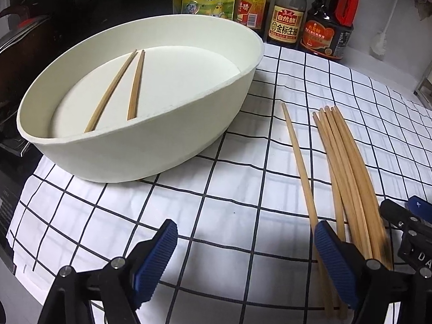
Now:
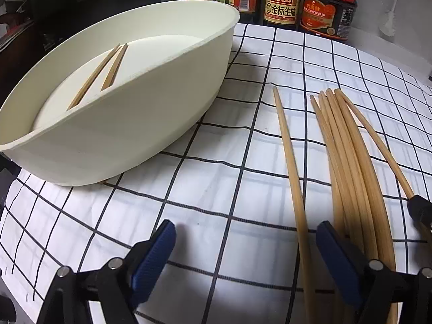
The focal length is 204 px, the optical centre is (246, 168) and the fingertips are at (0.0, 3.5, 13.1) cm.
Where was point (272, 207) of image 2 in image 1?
[289, 200]
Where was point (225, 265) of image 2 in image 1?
[258, 244]
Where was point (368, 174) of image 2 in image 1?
[360, 178]
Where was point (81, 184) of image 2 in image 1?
[118, 181]
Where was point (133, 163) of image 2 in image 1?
[171, 165]
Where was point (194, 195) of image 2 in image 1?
[229, 190]
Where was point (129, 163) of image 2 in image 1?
[167, 165]
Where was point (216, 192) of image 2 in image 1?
[246, 188]
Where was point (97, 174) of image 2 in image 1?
[134, 173]
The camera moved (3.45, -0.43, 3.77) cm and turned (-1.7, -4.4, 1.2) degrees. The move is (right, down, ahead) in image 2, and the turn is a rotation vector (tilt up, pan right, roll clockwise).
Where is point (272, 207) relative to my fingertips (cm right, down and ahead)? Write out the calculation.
Match in image 1: (289, 200)
Lens distortion: small
Corrected for the turn = (289, 200) rotated by (1.7, 4.4, -1.2) degrees = (306, 193)
Disparity in x = 306 - 272 = 34 px
Pixels from centre = 306 - 246 = 60 px
Depth = (focal length · move right - pixels from centre · move ahead) / disparity = (204 · 3.45 - 60 · 3.77) / 34 = (703.8 - 226.2) / 34 = 477.6 / 34 = 14.0 cm
Right of the camera = (x - centre x) · depth / focal length = (272 - 246) · 14.0 / 204 = 1.8 cm
Down from the camera = (y - centre y) · depth / focal length = (207 - 168) · 14.0 / 204 = 2.7 cm
From the fingertips = (right, down, depth) - fingertips = (1.8, 2.7, 14.0) - (0.0, 3.5, 13.1) = (1.8, -0.8, 0.9) cm
Would closing now pinch that exact spot? maybe
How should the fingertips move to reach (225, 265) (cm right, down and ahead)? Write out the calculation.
Match in image 1: (258, 244)
Lens distortion: significant, but it mostly cancels in the depth
Corrected for the turn = (258, 244) rotated by (1.7, 4.4, -1.2) degrees = (275, 237)
Disparity in x = 275 - 225 = 50 px
Pixels from centre = 275 - 246 = 29 px
Depth = (focal length · move right - pixels from centre · move ahead) / disparity = (204 · 3.45 - 29 · 3.77) / 50 = (703.8 - 109.33) / 50 = 594.47 / 50 = 11.9 cm
Right of the camera ≈ -1.3 cm
Down from the camera ≈ 6.2 cm
From the fingertips = (right, down, depth) - fingertips = (-1.3, 6.2, 11.9) - (0.0, 3.5, 13.1) = (-1.3, 2.7, -1.2) cm
Would closing now pinch that exact spot? no
